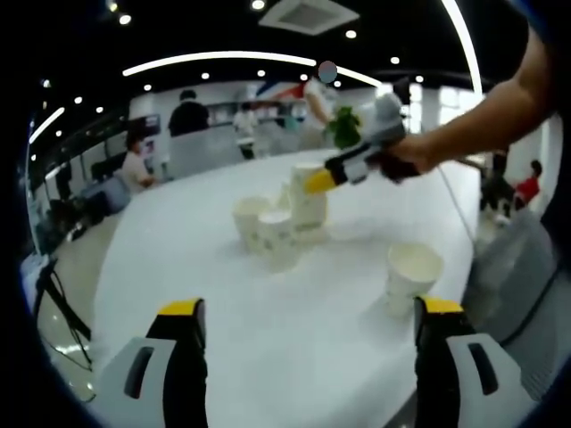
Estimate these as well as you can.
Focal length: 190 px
Input: Can you estimate how far point 170,256 is from point 286,276, in cm? Leave out the unit.
Output: 25.9
Input: Camera distance of point 443,144, in cm? Leave out the unit.
Output: 23.9
Input: Please report the distance between the lens and point 286,276. (in cm) Leave out the unit.
Output: 28.8
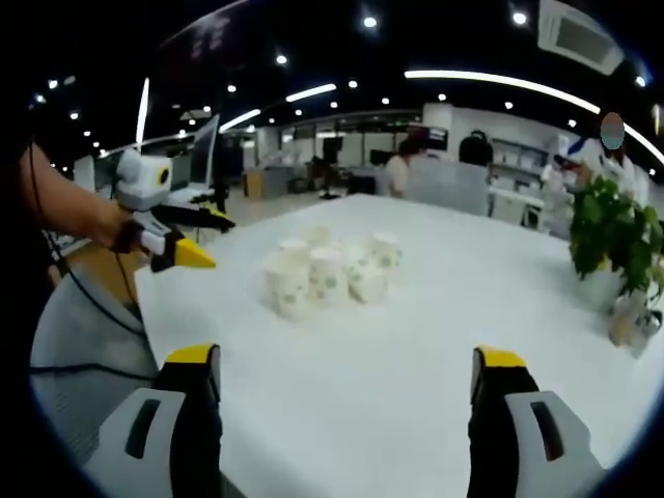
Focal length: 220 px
Input: Can you estimate how far point 332,382 is from point 323,151, in cm? Leave out the unit.
Output: 515.2
Input: Camera distance of point 282,272, in cm? Leave out the unit.
Output: 29.6
Input: Please report the distance between the lens and point 415,110. (in cm) Leave out the unit.
Output: 429.7
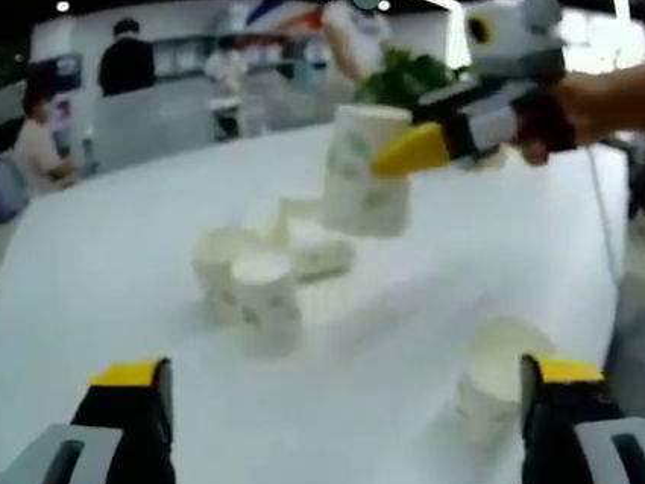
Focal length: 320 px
Input: Can you estimate how far point 510,222 is from point 207,454, in cm? Leave out the unit.
Output: 56.0
Input: Camera distance of point 380,173, in cm? Leave out the unit.
Output: 19.7
Input: Please report the distance between the lens and point 207,454. (in cm) Leave out the unit.
Output: 19.9
